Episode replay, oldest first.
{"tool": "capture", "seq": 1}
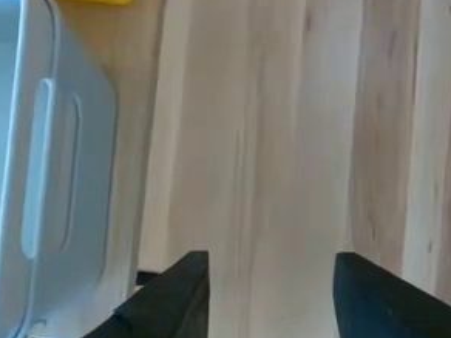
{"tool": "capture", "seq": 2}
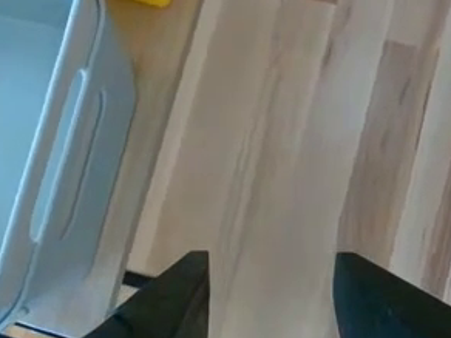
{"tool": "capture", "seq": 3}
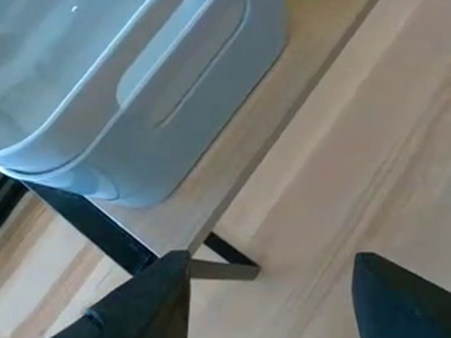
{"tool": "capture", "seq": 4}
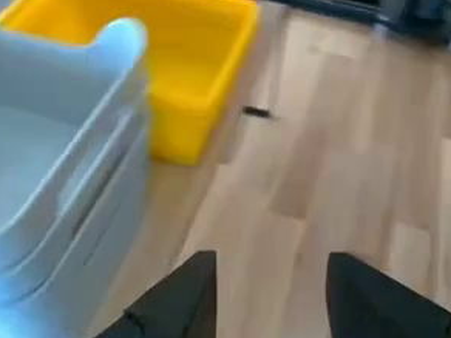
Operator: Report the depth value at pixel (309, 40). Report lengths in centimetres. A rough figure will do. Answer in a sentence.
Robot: The distance from the camera to pixel (309, 40) is 72 cm.
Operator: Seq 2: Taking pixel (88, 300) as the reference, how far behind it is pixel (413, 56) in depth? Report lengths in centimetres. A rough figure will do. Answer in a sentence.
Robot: Measured from the camera, pixel (413, 56) sits behind pixel (88, 300) by 16 cm.
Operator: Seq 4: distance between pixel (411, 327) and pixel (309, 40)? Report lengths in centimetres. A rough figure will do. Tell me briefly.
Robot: Straight-line distance, pixel (411, 327) to pixel (309, 40): 69 cm.
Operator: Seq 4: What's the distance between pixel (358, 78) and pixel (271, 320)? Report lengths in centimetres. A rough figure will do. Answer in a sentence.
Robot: The distance separating pixel (358, 78) and pixel (271, 320) is roughly 37 cm.
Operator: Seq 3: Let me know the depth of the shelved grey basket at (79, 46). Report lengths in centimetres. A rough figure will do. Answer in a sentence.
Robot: In camera coordinates, the shelved grey basket at (79, 46) has a depth of 27 cm.
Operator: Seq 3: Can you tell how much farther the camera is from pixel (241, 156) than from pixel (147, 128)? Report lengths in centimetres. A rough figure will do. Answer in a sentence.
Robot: The additional distance from the camera to pixel (241, 156), beyond pixel (147, 128), is 5 cm.
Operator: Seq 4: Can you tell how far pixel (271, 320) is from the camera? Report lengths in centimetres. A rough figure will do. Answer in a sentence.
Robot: From where the picture was taken, pixel (271, 320) is about 43 cm away.
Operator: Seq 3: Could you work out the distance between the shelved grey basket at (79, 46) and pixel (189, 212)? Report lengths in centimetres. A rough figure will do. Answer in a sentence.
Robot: distance from the shelved grey basket at (79, 46) to pixel (189, 212) is roughly 11 cm
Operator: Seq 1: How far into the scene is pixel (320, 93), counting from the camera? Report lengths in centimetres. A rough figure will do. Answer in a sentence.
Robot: The distance from the camera to pixel (320, 93) is 39 cm.
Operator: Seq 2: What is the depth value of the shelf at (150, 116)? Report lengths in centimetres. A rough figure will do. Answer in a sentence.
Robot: The range from the camera to the shelf at (150, 116) is 25 cm.
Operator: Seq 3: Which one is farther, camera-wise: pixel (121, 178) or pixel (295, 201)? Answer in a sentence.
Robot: Between pixel (121, 178) and pixel (295, 201), the one lying at greater depth is pixel (295, 201).
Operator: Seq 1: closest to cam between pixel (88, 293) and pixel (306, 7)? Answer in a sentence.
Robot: Checking pixel (88, 293) against pixel (306, 7), the one with less depth is pixel (88, 293).
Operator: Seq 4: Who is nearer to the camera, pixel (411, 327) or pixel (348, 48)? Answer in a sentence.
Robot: Looking at pixel (411, 327) and pixel (348, 48), the camera sits closer to pixel (411, 327).
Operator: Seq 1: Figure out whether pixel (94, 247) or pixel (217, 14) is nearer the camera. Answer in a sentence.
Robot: In the depth comparison of pixel (217, 14) and pixel (94, 247), the closer one is pixel (94, 247).
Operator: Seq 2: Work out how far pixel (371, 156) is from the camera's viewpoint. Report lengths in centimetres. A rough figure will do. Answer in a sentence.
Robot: Relative to the camera, pixel (371, 156) sits at a depth of 39 cm.
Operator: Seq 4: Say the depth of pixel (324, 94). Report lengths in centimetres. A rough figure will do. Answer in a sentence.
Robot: The camera sees pixel (324, 94) at a depth of 64 cm.
